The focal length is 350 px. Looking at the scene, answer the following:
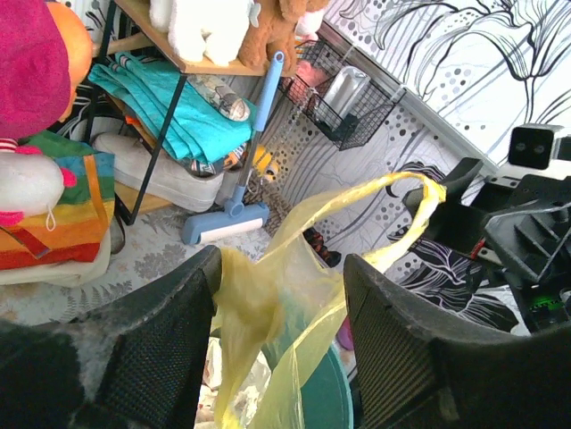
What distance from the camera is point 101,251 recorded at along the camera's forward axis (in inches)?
24.29

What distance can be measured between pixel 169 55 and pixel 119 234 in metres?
0.370

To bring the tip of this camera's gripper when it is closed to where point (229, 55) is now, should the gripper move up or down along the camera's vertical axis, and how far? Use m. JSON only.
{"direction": "up", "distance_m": 0.285}

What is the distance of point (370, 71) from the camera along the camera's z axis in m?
0.796

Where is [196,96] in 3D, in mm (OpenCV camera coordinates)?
(-171, -239, 668)

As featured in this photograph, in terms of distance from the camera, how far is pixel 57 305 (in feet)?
1.824

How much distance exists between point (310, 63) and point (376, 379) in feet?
2.912

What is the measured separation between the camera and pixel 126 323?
6.8 centimetres

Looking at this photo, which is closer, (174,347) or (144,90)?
(174,347)

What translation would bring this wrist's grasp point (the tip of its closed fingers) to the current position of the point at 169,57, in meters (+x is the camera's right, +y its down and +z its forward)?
(-0.171, -0.258, 0.365)

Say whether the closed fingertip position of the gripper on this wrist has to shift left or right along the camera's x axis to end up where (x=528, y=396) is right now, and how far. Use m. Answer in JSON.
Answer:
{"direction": "right", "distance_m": 0.031}

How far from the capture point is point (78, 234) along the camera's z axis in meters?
0.599

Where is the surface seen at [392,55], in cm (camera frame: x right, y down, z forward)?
(24.3, -37.3, 78.3)

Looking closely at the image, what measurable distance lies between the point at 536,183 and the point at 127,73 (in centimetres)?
63.8

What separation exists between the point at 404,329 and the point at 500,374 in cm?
2.8

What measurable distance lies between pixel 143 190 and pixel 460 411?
0.687 m

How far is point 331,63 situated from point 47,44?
0.605m

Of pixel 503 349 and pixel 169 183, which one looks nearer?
pixel 503 349

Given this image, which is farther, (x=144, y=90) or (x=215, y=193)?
(x=215, y=193)

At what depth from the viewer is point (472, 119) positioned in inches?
28.22

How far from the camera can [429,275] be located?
2.826 ft

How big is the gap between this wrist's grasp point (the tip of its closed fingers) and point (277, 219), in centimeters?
76.3

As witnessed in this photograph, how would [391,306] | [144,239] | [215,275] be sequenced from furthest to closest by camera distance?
[144,239], [215,275], [391,306]

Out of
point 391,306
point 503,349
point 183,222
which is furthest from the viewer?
point 183,222

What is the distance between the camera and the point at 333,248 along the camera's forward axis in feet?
3.360

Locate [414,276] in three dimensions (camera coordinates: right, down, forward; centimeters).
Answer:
(33.0, 14.4, 88.5)

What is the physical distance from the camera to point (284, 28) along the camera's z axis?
0.622 metres
